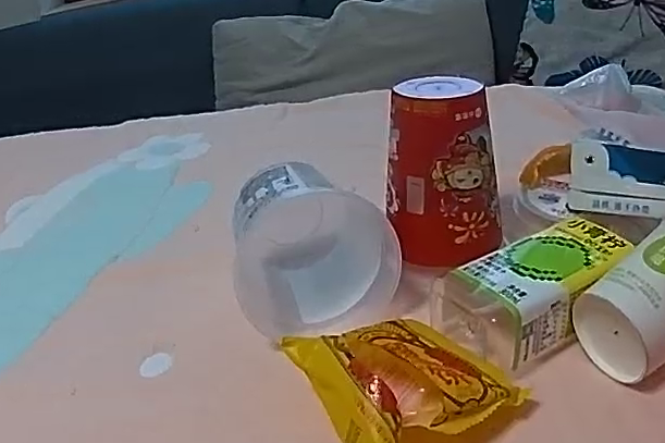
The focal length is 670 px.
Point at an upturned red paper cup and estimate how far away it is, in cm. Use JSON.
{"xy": [444, 173], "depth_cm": 38.5}
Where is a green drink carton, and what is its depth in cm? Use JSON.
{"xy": [526, 290], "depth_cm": 32.5}
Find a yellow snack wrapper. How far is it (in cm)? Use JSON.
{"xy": [402, 400], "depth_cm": 28.8}
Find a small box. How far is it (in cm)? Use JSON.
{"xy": [641, 148], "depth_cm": 34.7}
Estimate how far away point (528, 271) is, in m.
0.339
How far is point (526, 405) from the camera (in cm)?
31.9
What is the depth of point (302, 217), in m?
0.354
